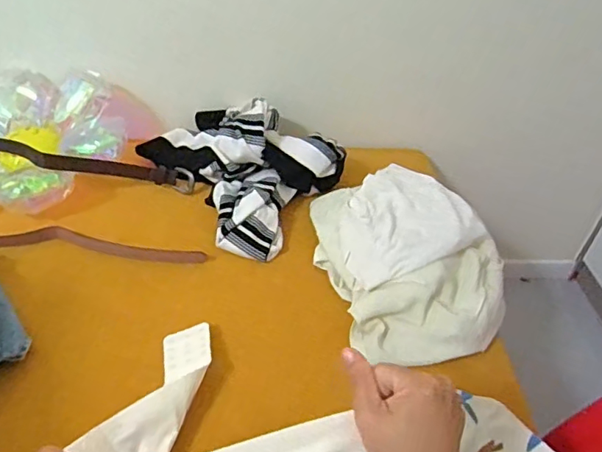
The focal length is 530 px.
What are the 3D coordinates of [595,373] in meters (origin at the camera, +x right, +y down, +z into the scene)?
(0.663, 0.333, 1.191)

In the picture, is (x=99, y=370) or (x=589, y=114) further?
(x=589, y=114)

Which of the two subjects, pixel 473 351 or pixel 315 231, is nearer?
pixel 473 351

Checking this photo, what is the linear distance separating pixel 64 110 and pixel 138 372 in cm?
49.8

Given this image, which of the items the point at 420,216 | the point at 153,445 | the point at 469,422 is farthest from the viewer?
the point at 420,216

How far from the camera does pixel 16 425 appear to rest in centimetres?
54.1

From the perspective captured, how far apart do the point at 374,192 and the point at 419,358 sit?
239 mm

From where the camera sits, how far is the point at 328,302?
2.244ft

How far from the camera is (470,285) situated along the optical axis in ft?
2.299

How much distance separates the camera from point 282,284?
0.706 meters

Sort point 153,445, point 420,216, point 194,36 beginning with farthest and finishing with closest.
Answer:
point 194,36, point 420,216, point 153,445

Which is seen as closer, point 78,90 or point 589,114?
point 78,90

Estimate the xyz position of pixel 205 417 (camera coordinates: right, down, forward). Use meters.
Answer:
(-0.102, 0.205, 0.566)

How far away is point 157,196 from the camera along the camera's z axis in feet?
2.715

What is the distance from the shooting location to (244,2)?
1.048 metres

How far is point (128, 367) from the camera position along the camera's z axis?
0.594 metres

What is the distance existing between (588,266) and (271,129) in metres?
0.865

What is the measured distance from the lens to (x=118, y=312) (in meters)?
0.648

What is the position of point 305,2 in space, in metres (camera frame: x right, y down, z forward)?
(0.010, -0.454, 1.074)

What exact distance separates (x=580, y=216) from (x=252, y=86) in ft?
2.589

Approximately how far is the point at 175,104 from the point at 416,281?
641 mm

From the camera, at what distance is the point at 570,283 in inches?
50.76

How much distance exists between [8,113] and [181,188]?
0.320 metres
